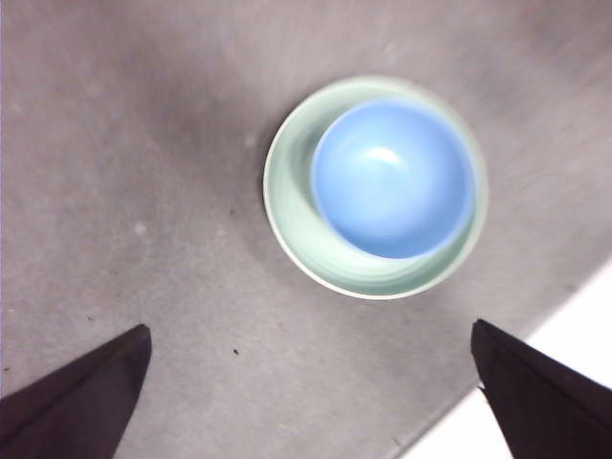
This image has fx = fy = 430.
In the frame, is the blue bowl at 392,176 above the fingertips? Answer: Yes.
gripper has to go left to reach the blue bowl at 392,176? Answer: No.
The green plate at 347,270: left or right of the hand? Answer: From what I can see, right.
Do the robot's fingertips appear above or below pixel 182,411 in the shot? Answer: The robot's fingertips appear above pixel 182,411 in the shot.
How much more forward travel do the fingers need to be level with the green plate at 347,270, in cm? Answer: 25 cm more.
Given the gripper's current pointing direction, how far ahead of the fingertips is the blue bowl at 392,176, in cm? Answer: That'd be 29 cm.
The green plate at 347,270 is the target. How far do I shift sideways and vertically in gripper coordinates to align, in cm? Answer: You'd move 3 cm to the right and 10 cm down.
